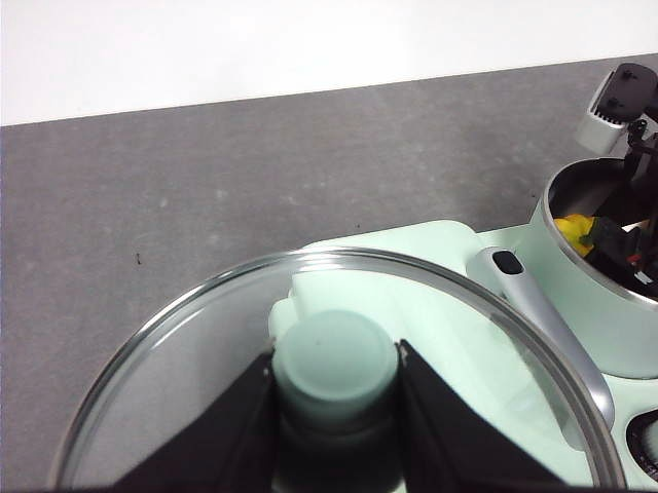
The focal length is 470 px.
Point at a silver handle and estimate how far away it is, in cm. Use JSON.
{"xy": [495, 267], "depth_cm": 33.0}
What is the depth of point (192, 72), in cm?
63.6
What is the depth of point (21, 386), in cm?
38.1
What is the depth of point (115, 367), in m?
0.158
